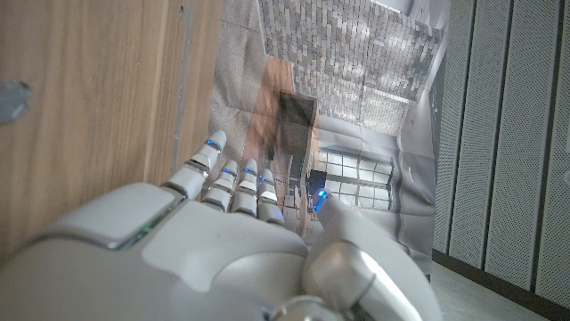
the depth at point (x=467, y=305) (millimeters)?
922 mm
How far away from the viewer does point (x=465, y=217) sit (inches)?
48.6 in
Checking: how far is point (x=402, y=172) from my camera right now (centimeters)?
68.9 cm
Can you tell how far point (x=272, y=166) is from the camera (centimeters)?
59.1 cm
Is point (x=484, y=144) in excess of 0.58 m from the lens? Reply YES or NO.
YES
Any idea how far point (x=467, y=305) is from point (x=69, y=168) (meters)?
1.411 m
